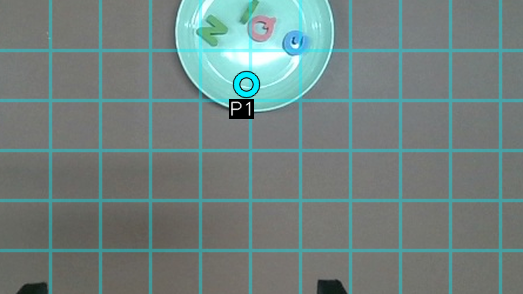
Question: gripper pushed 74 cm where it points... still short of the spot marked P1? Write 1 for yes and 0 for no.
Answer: 0

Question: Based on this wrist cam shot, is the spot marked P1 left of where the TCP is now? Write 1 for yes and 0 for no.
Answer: 0

